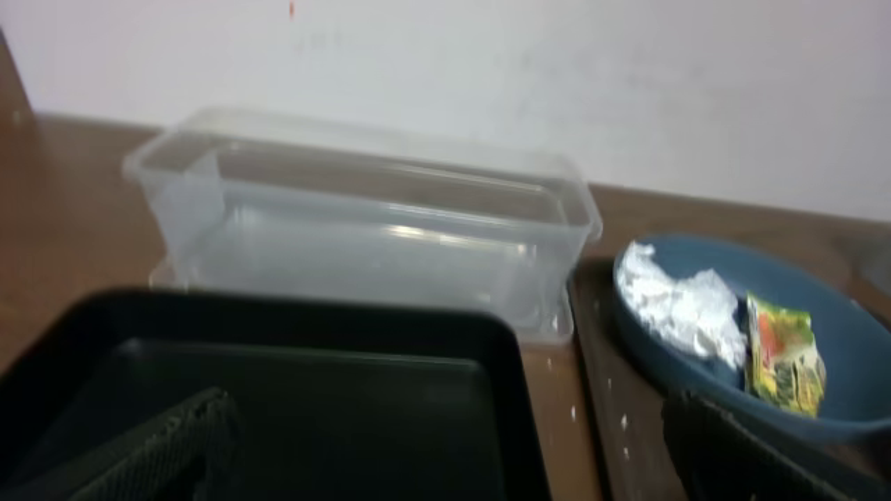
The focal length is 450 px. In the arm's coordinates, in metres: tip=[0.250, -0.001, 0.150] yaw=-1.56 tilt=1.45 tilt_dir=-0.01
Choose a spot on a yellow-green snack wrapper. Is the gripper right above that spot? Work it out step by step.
Yellow-green snack wrapper: pixel (787, 370)
Going straight down, the gripper lands: below the image
Gap right in the image ≈ 0.272 m
Gap up in the image ≈ 0.167 m
Image right, in the arm's axes = (cos(yaw), sin(yaw)) = (cos(-1.56), sin(-1.56)) = (0.011, -1.000)
Image up, in the arm's axes = (-sin(yaw), cos(yaw)) = (1.000, 0.011)
Move = gap right × image right + gap up × image up = 0.272 × (0.011, -1.000) + 0.167 × (1.000, 0.011) = (0.170, -0.270) m
New position = tip + move = (0.250, -0.001) + (0.170, -0.270) = (0.420, -0.271) m
Distance to move = √(0.170² + (-0.270)²) = 0.319 m
Lined up (within 0.02 m)? 0.319 ≥ 0.02, so no
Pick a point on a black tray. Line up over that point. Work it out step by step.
Black tray: pixel (379, 394)
Going straight down, the gripper lands: below the image
Gap right in the image ≈ -0.021 m
Gap up in the image ≈ 0.132 m
Image right, in the arm's axes = (cos(yaw), sin(yaw)) = (cos(-1.56), sin(-1.56)) = (0.011, -1.000)
Image up, in the arm's axes = (-sin(yaw), cos(yaw)) = (1.000, 0.011)
Move = gap right × image right + gap up × image up = -0.021 × (0.011, -1.000) + 0.132 × (1.000, 0.011) = (0.132, 0.022) m
New position = tip + move = (0.250, -0.001) + (0.132, 0.022) = (0.382, 0.021) m
Distance to move = √(0.132² + 0.022²) = 0.134 m
Lined up before the move (within 0.02 m)? 0.134 ≥ 0.02, so no
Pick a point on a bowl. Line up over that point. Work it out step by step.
Bowl: pixel (852, 336)
Going straight down, the gripper lands: below the image
Gap right in the image ≈ 0.333 m
Gap up in the image ≈ 0.193 m
Image right, in the arm's axes = (cos(yaw), sin(yaw)) = (cos(-1.56), sin(-1.56)) = (0.011, -1.000)
Image up, in the arm's axes = (-sin(yaw), cos(yaw)) = (1.000, 0.011)
Move = gap right × image right + gap up × image up = 0.333 × (0.011, -1.000) + 0.193 × (1.000, 0.011) = (0.197, -0.331) m
New position = tip + move = (0.250, -0.001) + (0.197, -0.331) = (0.447, -0.332) m
Distance to move = √(0.197² + (-0.331)²) = 0.385 m
Lined up before the move (within 0.02 m)? 0.385 ≥ 0.02, so no
